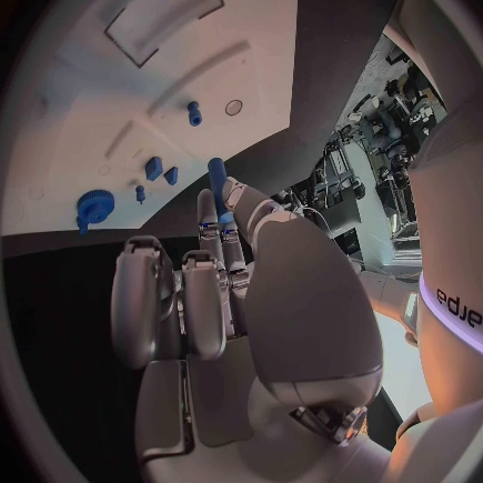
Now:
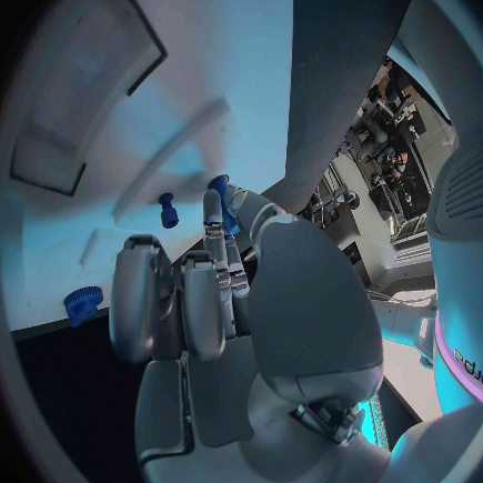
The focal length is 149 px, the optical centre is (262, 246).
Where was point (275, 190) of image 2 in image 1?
[281, 139]
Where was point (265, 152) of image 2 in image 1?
[274, 94]
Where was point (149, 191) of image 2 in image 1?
[183, 94]
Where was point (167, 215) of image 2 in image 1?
[193, 114]
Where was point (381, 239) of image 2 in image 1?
[382, 235]
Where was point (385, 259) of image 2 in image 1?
[384, 256]
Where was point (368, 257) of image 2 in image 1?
[366, 250]
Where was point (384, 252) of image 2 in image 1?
[384, 249]
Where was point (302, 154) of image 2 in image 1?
[306, 109]
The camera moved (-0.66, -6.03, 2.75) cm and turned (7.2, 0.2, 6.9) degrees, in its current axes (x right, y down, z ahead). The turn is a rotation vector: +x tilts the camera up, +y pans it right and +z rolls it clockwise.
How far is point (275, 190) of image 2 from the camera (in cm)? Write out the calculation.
Same point in image 1: (281, 139)
Lens distortion: too large to triangulate
Estimated depth ≈ 27.4 cm
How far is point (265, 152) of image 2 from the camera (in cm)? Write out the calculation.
Same point in image 1: (274, 94)
Lens distortion: too large to triangulate
Estimated depth ≈ 15.0 cm
